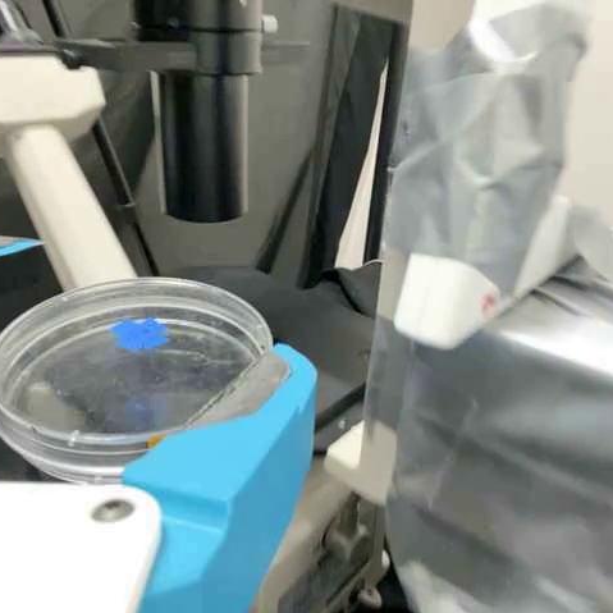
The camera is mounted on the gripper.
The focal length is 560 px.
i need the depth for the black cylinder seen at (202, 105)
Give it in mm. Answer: 262
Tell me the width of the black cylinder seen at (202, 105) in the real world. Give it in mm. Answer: 42
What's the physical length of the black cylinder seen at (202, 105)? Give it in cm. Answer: 7.0
